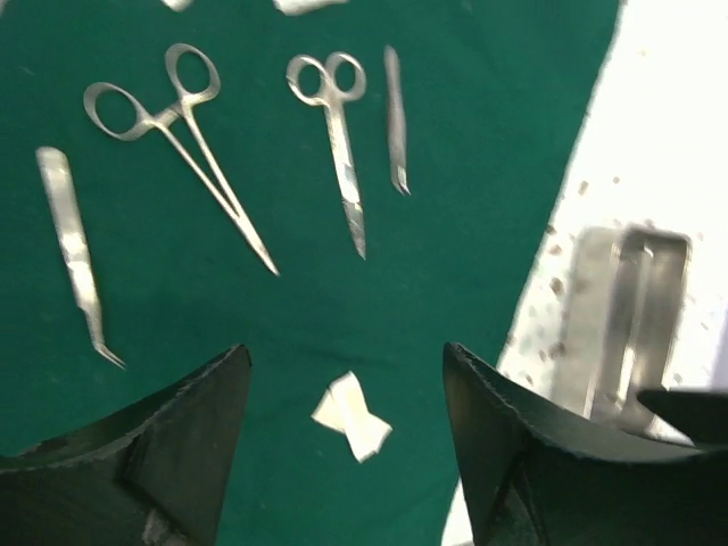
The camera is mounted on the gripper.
(1) As the camera sees it, on which side, right or left, is the scissors at (188, 99) free to be touched without a sideways swipe also catching the tweezers at (54, 167)?
Solution: Right.
(2) Dragging the mouse pointer from the scissors at (188, 99) to the tweezers at (54, 167) in this image, which way would it move, left or right?
Solution: Left.
